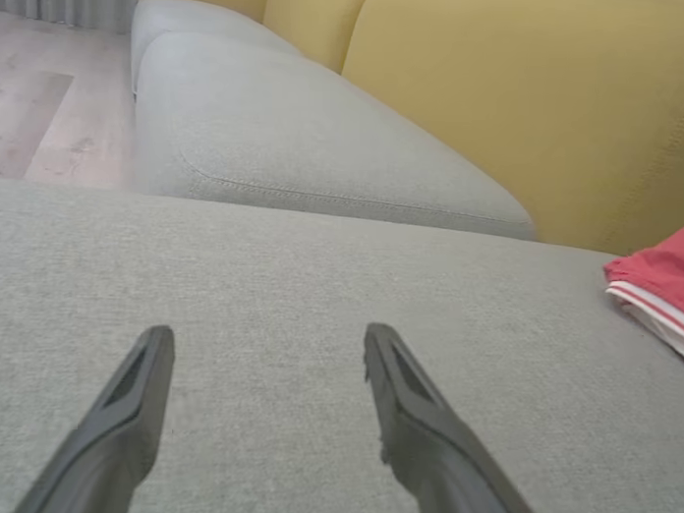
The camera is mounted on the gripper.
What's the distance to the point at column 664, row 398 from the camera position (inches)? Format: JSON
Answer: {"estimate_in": 11.9}
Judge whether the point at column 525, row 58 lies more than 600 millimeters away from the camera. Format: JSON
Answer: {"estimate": true}
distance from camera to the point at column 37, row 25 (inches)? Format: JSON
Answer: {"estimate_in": 107.3}
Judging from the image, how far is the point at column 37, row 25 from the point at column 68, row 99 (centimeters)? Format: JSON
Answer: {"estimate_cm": 156.1}
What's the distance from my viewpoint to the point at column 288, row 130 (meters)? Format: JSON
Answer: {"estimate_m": 0.672}
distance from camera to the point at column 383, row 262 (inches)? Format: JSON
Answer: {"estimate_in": 13.7}
